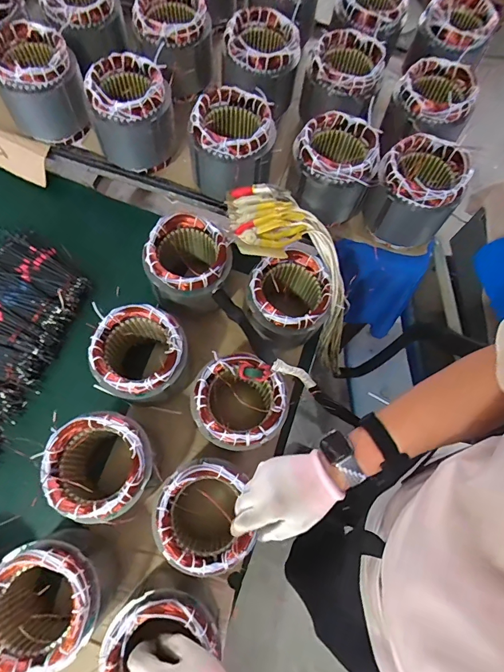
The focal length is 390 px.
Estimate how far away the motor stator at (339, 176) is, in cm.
71.8
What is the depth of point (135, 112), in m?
0.674
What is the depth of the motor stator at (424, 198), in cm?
71.0
